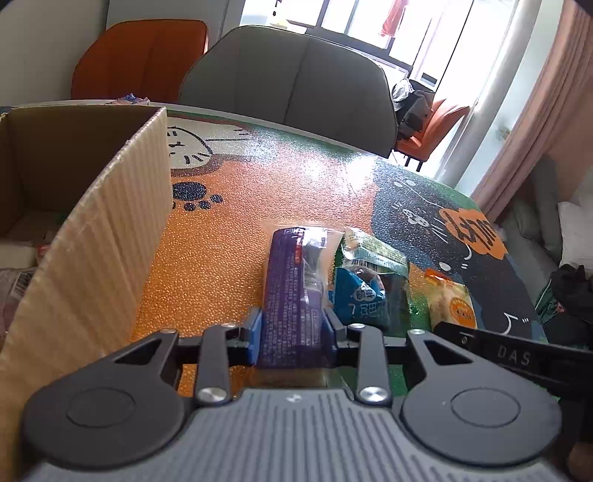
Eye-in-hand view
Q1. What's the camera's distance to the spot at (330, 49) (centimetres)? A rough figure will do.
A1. Approx. 51 centimetres

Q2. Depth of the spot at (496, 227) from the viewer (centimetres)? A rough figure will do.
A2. Approx. 152 centimetres

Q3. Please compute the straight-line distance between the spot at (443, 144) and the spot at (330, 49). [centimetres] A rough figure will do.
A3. Approx. 158 centimetres

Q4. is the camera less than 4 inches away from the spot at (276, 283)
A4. No

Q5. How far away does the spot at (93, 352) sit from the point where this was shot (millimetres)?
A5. Approx. 72 millimetres

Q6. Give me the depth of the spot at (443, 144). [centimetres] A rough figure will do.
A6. Approx. 170 centimetres

